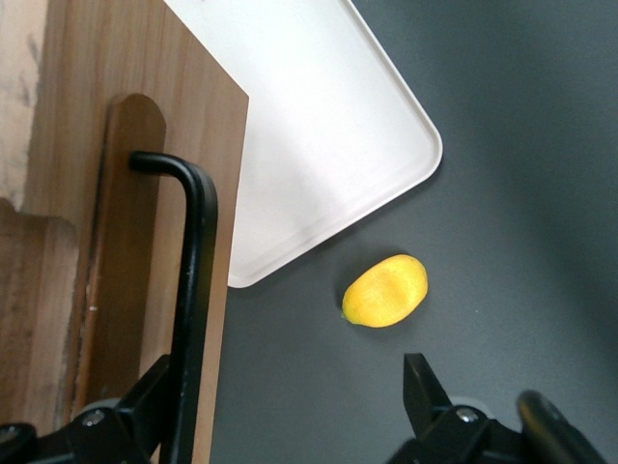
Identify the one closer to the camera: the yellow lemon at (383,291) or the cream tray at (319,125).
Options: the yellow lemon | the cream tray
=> the yellow lemon
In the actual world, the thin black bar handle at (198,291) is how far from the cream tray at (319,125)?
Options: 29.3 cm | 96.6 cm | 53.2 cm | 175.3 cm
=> 29.3 cm
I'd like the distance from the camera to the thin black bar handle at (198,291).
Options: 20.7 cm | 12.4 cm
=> 12.4 cm
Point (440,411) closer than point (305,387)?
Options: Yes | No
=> Yes
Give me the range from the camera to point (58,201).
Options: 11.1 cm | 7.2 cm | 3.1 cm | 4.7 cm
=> 11.1 cm
